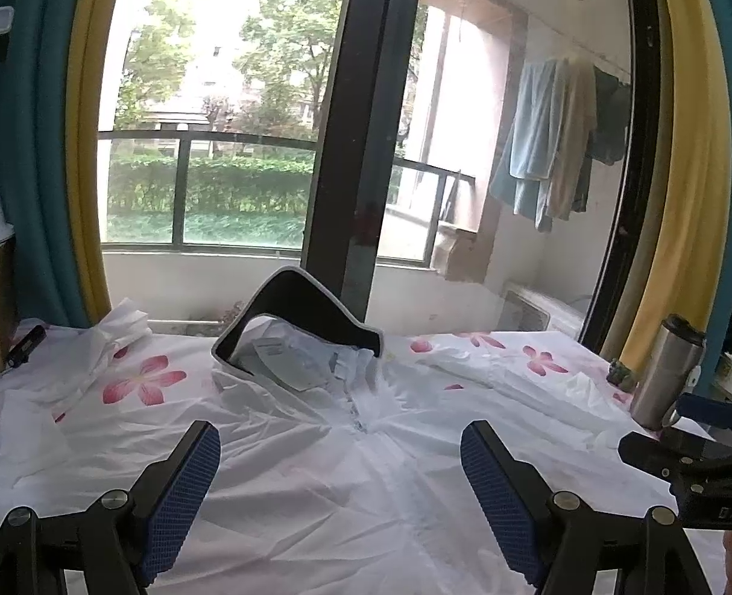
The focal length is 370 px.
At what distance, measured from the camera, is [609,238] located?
0.852 m

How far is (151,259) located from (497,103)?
7.053 ft

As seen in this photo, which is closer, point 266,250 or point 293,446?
point 293,446

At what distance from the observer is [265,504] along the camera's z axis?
0.246m

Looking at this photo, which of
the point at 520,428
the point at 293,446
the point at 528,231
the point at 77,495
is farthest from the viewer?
the point at 528,231

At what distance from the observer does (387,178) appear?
0.587 meters

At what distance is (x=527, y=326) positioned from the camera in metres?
2.159

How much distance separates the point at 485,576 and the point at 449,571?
2.9 centimetres

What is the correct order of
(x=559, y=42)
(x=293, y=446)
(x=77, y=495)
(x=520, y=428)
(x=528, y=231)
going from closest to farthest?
(x=77, y=495) → (x=293, y=446) → (x=520, y=428) → (x=559, y=42) → (x=528, y=231)

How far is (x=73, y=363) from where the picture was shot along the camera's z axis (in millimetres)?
341

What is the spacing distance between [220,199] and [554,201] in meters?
1.566

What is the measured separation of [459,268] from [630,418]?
6.029 ft

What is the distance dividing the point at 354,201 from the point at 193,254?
1443 millimetres

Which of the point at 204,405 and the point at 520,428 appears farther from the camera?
the point at 520,428

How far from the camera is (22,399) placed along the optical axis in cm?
25.5

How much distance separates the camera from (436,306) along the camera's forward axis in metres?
2.296

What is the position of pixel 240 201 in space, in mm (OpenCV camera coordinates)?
(-641, -505, 1818)

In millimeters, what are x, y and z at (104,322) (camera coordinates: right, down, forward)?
(-328, 26, 384)

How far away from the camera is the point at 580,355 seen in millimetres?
650

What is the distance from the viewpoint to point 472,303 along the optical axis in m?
2.359

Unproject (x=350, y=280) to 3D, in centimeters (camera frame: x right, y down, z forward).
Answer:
(-2.5, -2.7, 61.1)

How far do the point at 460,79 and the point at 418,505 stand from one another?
2232 millimetres

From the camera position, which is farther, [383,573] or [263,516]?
[263,516]
